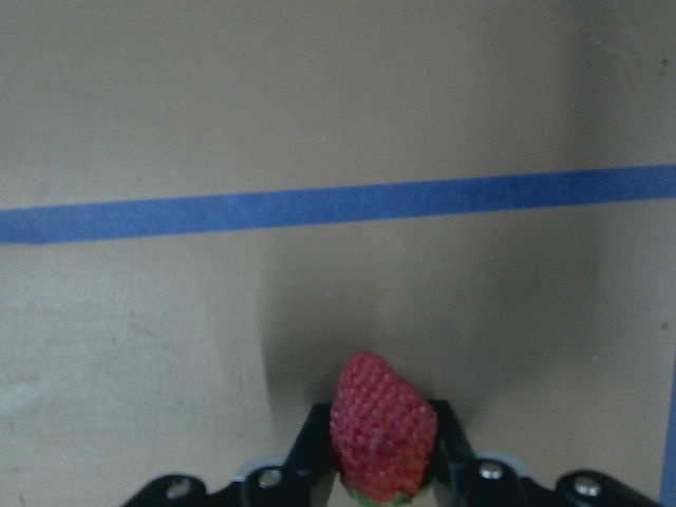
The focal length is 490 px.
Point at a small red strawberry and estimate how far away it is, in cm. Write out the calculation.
Position in the image: (383, 425)
Opposite edges: (331, 418), (433, 441)
Apparent span = sqrt((433 - 331)**2 + (441 - 418)**2) = 105 px
Physical span ~ 2.8 cm
Distance = focal length * physical span / apparent span = 490 * 2.8 / 105 = 13.1 cm
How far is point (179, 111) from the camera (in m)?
0.130
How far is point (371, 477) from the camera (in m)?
0.125
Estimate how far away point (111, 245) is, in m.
0.136
